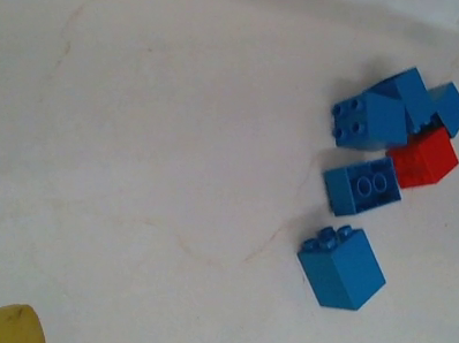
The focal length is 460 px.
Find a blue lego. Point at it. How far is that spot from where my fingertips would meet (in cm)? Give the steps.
Where the fingertips would meet: pixel (267, 327), depth ≈ 9.4 cm
Blue lego: pixel (343, 267), depth ≈ 26.2 cm
Ahead = object depth - fingertip depth = 26.2 - 9.4 = 16.8 cm
Right of the fingertips ≈ 4.6 cm
Down from the fingertips ≈ 2.8 cm
Total distance = √(ahead² + right² + down²) = √(16.8² + 4.6² + 2.8²) = 17.6 cm
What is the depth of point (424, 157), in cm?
32.4
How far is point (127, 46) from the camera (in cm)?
24.5
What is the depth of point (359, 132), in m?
0.297
